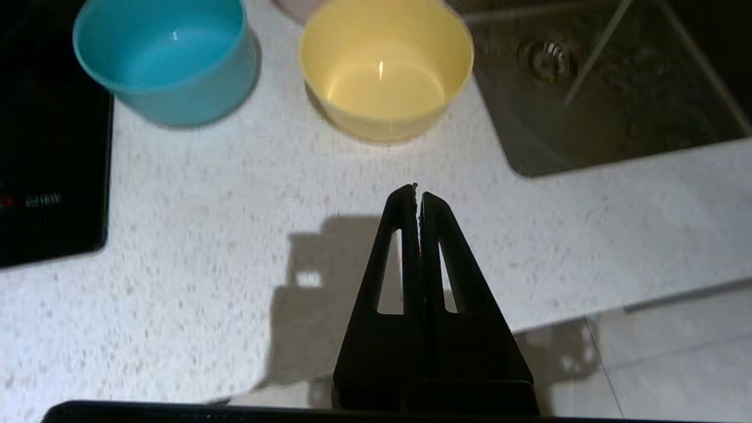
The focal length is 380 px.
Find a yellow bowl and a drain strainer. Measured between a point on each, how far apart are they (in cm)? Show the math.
Yellow bowl: at (385, 47), depth: about 32.8 cm
Drain strainer: at (544, 53), depth: about 34.9 cm
Difference in the image plane: about 14.7 cm
Depth difference = 34.9 - 32.8 = 2.1 cm
Straight-line distance = sqrt(difference in the image plane^2 + depth difference^2) = sqrt(14.7^2 + 2.1^2) = 14.8 cm
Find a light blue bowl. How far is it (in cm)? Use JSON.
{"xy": [168, 50], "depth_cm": 32.3}
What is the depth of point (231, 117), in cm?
30.7
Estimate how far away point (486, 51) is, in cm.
34.5
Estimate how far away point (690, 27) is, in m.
0.363
